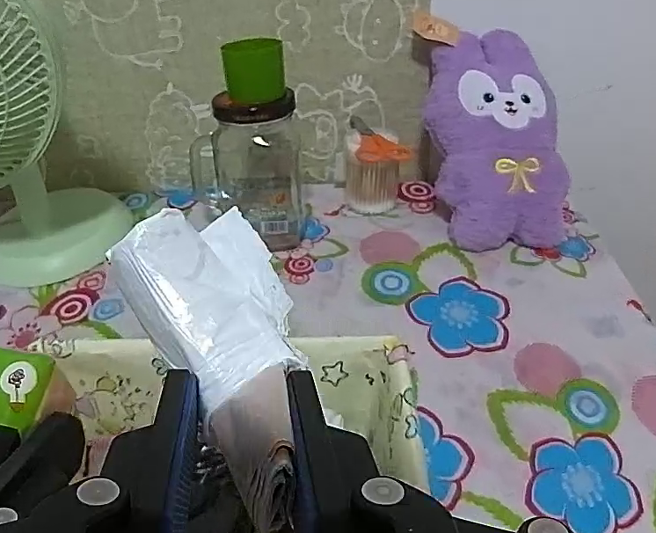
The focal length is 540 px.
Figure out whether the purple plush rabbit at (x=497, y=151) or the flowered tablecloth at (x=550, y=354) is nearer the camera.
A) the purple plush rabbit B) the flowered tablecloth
B
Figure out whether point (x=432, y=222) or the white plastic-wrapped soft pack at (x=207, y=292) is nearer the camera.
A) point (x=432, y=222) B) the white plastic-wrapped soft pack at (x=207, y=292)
B
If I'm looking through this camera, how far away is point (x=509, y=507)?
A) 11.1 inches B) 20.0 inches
A
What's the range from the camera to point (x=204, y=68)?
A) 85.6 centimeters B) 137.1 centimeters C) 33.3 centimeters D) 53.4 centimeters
D
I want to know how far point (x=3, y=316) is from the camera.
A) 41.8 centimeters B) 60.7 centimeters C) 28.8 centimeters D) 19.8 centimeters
A
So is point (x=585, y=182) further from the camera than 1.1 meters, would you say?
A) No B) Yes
A
